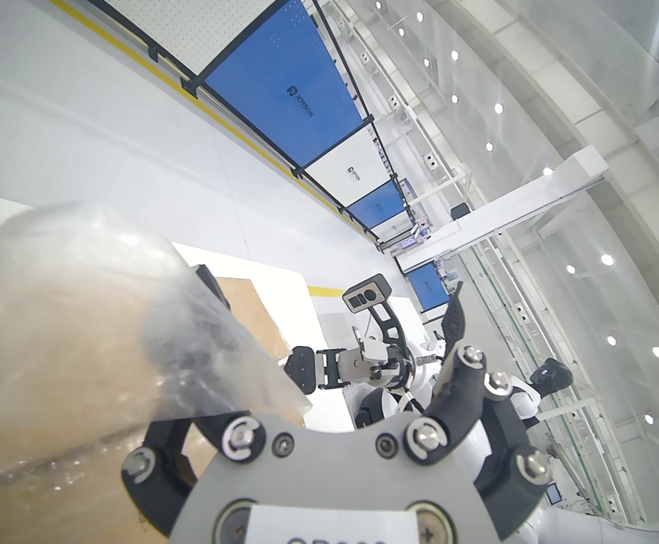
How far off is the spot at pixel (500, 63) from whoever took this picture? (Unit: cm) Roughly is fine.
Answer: It's 460 centimeters away.
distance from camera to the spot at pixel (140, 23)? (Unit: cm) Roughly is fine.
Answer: I'd say 137 centimeters.
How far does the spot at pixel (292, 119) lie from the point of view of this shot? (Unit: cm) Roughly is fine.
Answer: Roughly 240 centimeters.
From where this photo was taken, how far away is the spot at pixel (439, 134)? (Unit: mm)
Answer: Looks like 6495 millimeters.
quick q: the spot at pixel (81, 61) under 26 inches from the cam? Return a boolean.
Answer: false
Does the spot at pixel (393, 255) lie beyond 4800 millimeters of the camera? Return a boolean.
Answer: true
